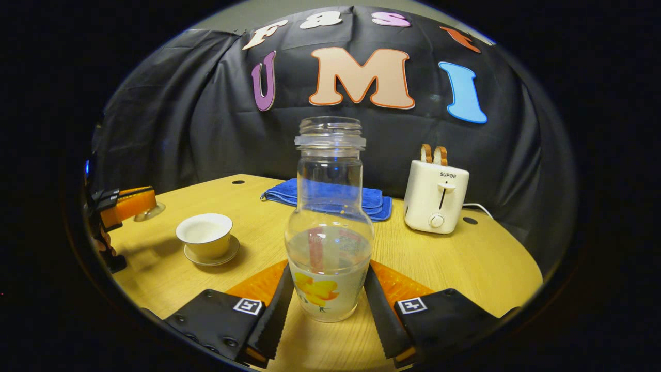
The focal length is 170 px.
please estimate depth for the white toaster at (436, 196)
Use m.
approximately 0.296 meters
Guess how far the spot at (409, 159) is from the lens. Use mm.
approximately 513 millimeters
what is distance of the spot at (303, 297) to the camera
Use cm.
approximately 10.6 centimeters
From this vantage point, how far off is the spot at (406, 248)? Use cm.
approximately 27.6 centimeters
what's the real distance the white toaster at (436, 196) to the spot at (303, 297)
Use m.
approximately 0.318 meters
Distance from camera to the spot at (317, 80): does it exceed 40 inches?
no
